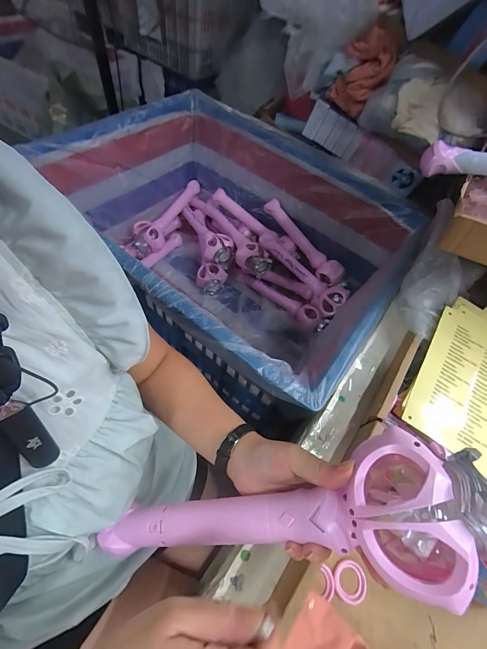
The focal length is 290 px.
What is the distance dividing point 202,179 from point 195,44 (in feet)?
2.61

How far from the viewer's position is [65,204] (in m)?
0.16

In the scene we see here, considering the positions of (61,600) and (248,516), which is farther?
(61,600)

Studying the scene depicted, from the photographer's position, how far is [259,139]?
2.571 ft

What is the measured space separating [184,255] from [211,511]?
2.868ft

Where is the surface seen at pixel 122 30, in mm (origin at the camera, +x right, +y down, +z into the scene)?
(-594, -1440, 1408)

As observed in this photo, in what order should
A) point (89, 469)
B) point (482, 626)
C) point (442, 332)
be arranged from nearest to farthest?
point (89, 469) → point (482, 626) → point (442, 332)

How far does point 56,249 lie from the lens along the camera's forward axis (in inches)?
6.43

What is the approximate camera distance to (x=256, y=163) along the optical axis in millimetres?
835

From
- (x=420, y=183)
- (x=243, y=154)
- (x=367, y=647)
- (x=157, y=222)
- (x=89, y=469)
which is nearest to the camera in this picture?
(x=89, y=469)

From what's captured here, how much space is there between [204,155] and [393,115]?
558 millimetres

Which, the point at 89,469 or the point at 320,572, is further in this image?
the point at 320,572

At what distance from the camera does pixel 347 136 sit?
2.396ft

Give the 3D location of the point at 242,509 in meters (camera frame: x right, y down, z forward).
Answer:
(-0.001, 0.167, 0.259)

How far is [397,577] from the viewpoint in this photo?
0.608 feet

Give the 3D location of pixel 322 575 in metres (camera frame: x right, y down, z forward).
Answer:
(0.087, 0.278, 0.318)

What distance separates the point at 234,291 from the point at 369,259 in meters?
0.44

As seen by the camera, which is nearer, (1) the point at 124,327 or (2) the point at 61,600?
(1) the point at 124,327

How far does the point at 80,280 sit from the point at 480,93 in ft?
2.76

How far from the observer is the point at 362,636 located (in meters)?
0.30

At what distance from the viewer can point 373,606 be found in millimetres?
317

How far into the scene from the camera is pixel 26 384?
185mm

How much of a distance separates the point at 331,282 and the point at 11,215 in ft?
2.81
